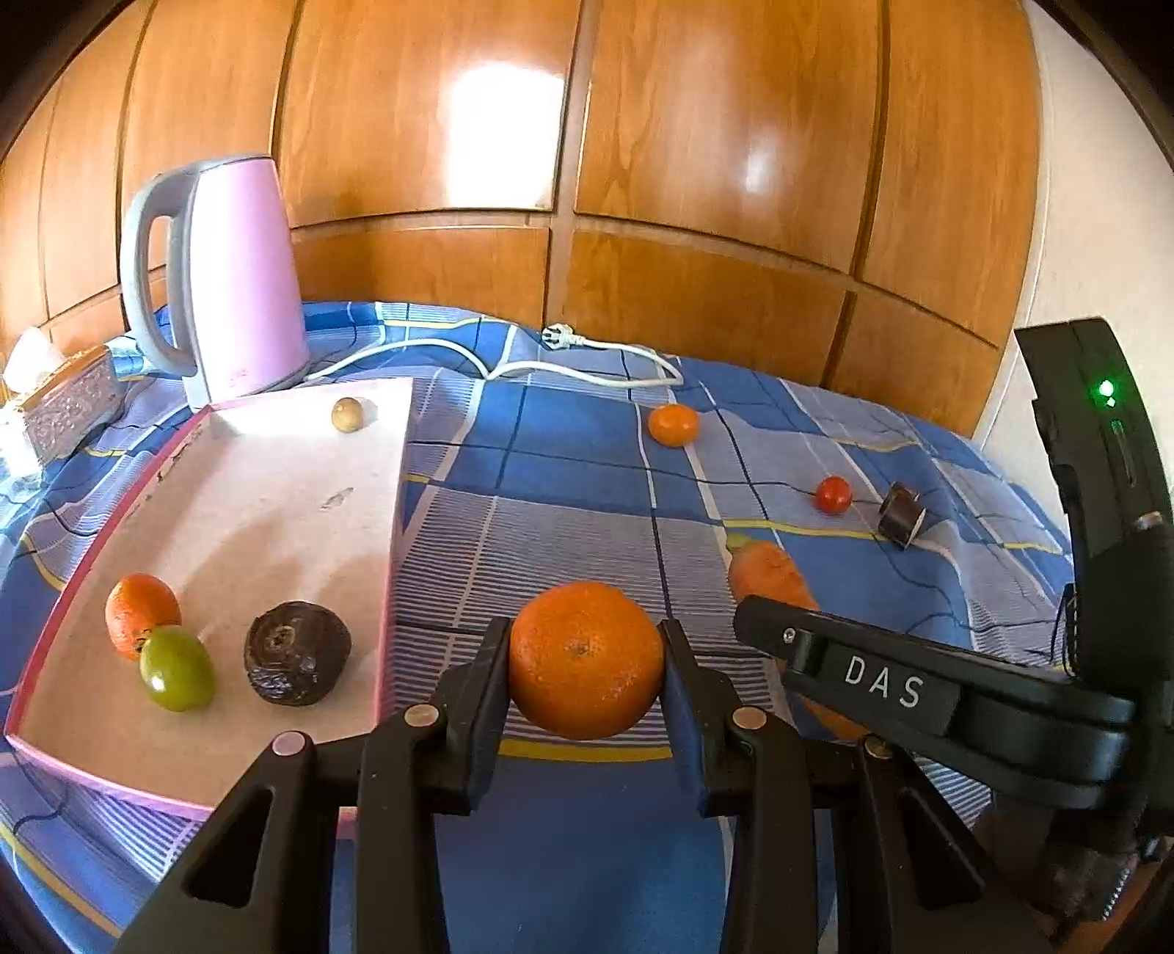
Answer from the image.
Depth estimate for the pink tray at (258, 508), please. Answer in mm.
218

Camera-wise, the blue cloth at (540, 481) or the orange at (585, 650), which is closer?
orange

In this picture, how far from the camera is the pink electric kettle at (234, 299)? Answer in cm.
26.9

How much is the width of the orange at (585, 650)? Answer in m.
0.037

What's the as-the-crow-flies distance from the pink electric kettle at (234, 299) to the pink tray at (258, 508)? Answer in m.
0.216

